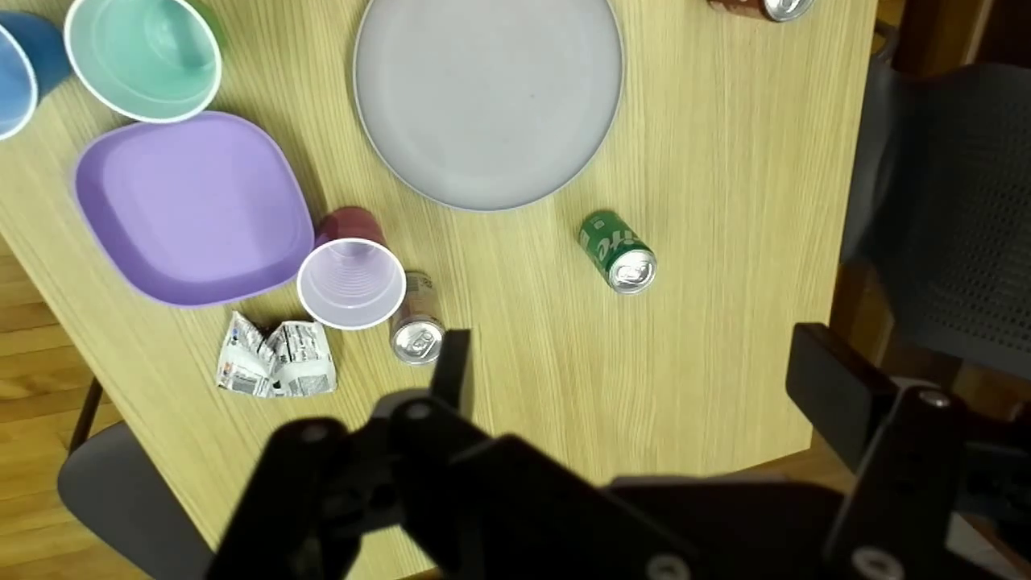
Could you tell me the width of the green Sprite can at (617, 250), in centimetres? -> around 5 centimetres
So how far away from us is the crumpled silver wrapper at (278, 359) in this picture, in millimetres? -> around 635 millimetres
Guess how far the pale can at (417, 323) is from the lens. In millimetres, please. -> around 572 millimetres
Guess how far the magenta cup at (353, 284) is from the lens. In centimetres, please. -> around 59 centimetres
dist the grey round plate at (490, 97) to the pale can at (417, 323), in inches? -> around 9 inches
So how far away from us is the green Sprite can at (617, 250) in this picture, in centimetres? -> around 60 centimetres
